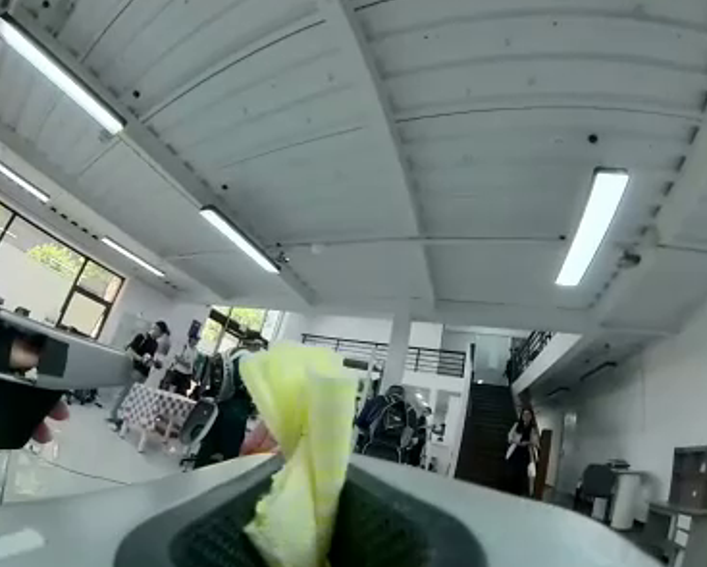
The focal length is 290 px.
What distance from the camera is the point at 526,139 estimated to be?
1661mm

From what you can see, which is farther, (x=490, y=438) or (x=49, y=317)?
(x=490, y=438)

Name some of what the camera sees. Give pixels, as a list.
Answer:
- yellow cloth (301,450)

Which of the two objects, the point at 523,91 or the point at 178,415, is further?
the point at 178,415

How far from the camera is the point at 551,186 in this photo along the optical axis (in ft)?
6.246

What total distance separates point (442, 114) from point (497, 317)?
2737 mm

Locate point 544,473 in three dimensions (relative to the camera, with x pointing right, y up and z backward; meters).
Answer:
(3.190, -2.945, -3.808)

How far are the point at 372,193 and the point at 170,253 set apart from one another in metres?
3.477

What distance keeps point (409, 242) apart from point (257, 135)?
153.1 cm

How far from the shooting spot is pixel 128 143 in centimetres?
194.7

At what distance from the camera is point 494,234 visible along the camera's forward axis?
2516 millimetres

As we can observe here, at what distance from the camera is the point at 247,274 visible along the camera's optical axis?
13.794 ft

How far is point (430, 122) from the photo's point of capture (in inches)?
68.26

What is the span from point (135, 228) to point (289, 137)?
10.114ft

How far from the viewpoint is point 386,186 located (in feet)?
7.567

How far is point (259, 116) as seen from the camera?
1.869m

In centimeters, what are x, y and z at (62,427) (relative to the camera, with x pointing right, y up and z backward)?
(-313.0, -153.6, -199.0)
